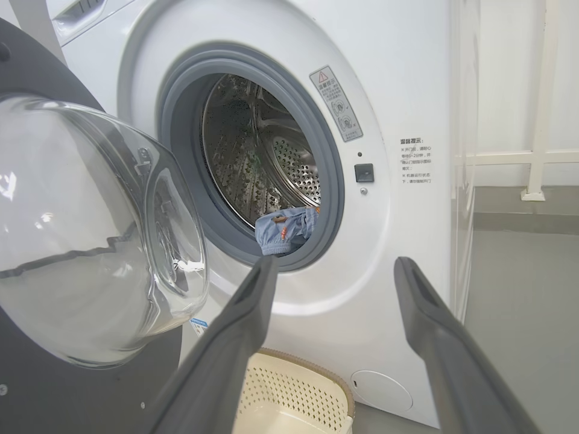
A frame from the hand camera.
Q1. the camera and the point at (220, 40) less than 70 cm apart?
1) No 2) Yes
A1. 2)

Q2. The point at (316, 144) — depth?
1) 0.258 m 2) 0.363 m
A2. 2)

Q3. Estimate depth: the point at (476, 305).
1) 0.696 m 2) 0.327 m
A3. 1)

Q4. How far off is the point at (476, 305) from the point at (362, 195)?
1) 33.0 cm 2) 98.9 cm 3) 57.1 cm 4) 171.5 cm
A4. 3)

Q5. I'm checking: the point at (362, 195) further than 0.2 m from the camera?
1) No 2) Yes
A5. 2)

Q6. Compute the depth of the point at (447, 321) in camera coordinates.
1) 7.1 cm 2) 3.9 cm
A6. 1)

